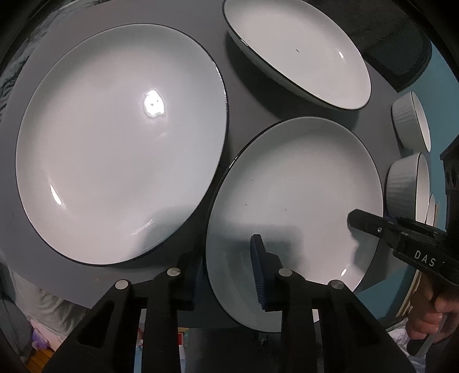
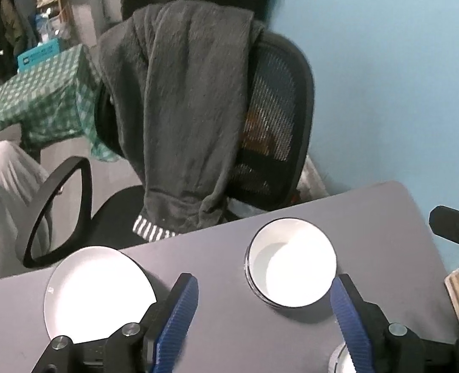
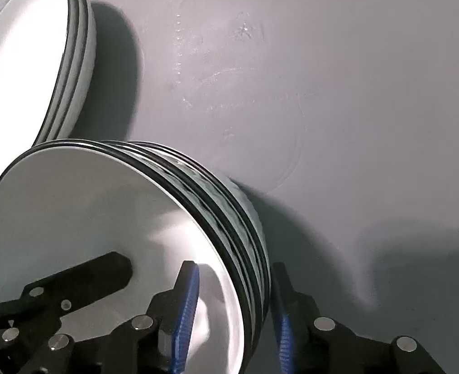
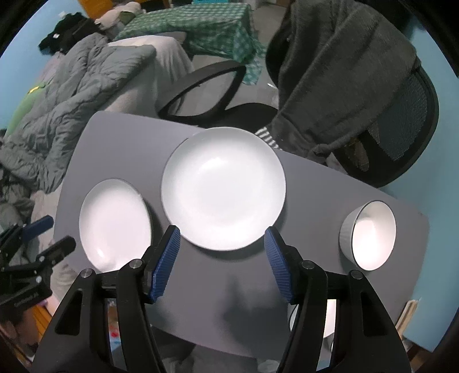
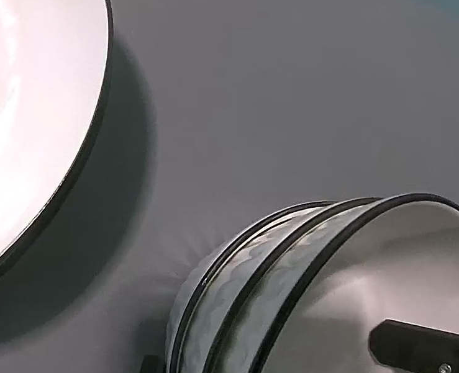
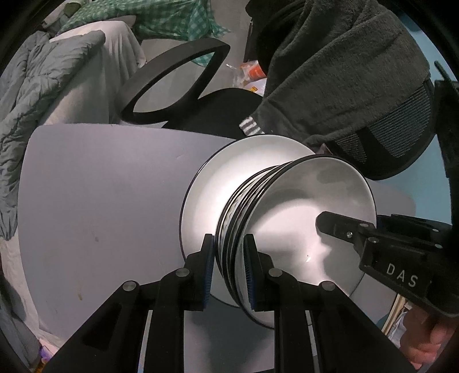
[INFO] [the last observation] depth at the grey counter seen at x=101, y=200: 16.0 centimeters
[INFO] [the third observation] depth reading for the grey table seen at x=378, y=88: 12.4 centimeters
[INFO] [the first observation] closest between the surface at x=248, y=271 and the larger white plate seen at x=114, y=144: The larger white plate seen at x=114, y=144
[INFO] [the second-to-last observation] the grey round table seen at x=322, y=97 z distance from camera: 20.0 centimeters
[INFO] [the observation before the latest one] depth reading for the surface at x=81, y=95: 10.9 centimeters
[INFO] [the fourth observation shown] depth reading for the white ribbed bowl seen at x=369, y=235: 22.0 centimeters
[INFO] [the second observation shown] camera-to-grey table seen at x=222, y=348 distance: 29.2 centimeters
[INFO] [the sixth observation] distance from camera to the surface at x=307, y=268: 12.6 centimeters
